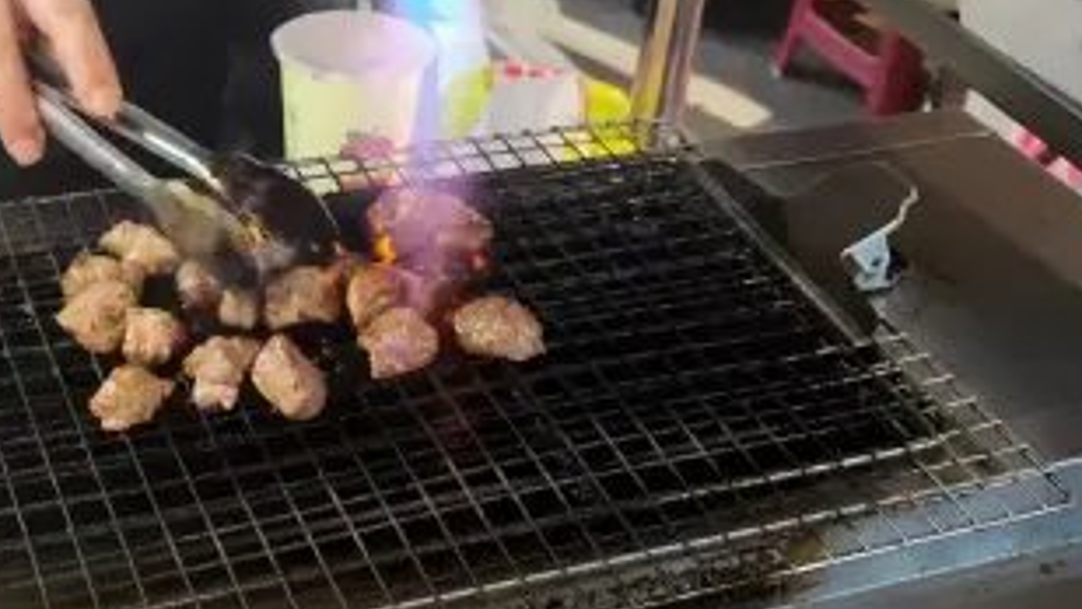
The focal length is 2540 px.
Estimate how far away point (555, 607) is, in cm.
102.3
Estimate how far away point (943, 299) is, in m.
1.218
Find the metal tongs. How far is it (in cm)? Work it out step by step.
Pixel: (215, 197)
Edges: (33, 85), (320, 260)
Apparent span = √((320 - 33)² + (260 - 85)²) = 336 px
Actual span ≈ 15.6 cm
Depth = focal length × actual span / apparent span = 2540 × 15.6 / 336 = 117.9 cm
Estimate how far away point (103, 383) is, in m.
1.120
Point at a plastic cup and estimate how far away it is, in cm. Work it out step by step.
Pixel: (351, 82)
Edges: (285, 117), (432, 40)
Apparent span = √((432 - 285)² + (117 - 40)²) = 166 px
Actual span ≈ 9.2 cm
Depth = focal length × actual span / apparent span = 2540 × 9.2 / 166 = 140.8 cm
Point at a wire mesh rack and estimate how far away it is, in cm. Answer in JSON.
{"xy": [435, 456], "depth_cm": 108.6}
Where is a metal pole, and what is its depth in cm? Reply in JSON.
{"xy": [677, 5], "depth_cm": 146.2}
